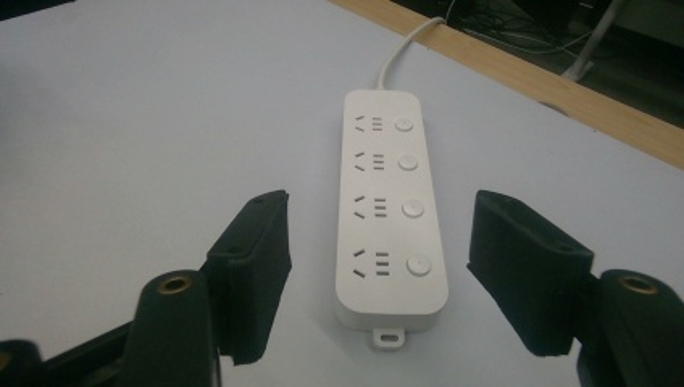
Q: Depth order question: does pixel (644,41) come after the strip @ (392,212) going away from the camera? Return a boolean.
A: True
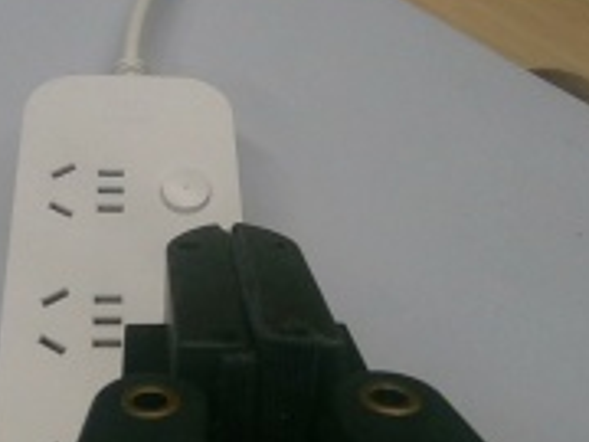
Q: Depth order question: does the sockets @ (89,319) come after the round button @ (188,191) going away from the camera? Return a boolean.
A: False
